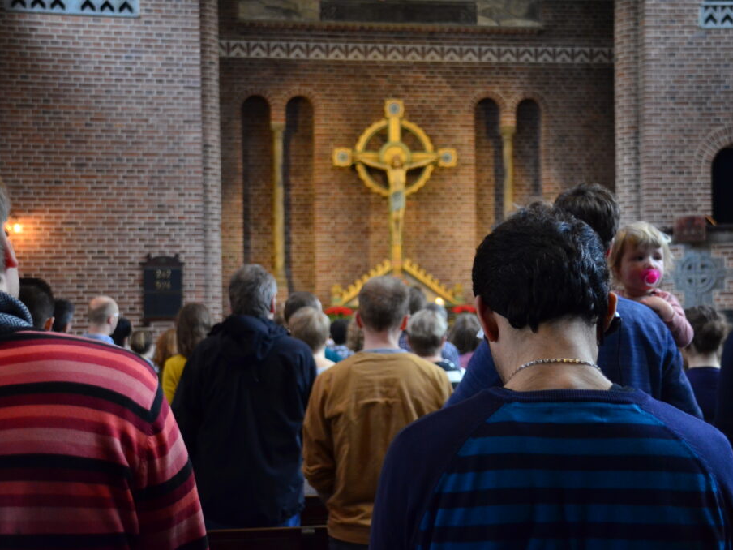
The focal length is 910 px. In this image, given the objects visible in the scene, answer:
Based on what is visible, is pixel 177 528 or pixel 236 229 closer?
pixel 177 528

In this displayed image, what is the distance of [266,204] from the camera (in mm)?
13997

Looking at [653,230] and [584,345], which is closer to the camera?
[584,345]

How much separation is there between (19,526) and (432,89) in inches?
511

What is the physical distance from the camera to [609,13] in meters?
14.1

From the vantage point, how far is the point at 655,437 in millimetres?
1396

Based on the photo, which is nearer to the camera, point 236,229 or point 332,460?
point 332,460

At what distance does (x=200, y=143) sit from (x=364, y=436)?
27.4ft

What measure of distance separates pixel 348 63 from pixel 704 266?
5.97m

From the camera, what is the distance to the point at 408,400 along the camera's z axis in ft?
10.6

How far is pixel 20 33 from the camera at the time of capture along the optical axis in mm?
10665

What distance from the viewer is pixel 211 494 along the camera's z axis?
11.8 ft

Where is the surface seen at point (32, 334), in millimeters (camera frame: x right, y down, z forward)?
(-581, 104, 1589)

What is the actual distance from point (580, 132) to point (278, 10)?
4.97m

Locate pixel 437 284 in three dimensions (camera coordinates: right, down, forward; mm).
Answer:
(1055, 139, 13539)

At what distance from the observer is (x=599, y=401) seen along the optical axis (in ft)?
4.61

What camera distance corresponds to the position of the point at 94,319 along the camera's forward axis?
524 cm

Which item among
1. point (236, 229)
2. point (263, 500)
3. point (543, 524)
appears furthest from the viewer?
point (236, 229)

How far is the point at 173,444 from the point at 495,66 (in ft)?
42.9

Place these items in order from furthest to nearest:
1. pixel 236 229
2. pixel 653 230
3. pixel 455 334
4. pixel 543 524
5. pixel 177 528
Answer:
pixel 236 229 → pixel 455 334 → pixel 653 230 → pixel 177 528 → pixel 543 524

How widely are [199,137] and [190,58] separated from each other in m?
0.97

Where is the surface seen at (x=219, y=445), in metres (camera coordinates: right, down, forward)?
(-0.58, 0.67, 3.58)

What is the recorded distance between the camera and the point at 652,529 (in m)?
1.37
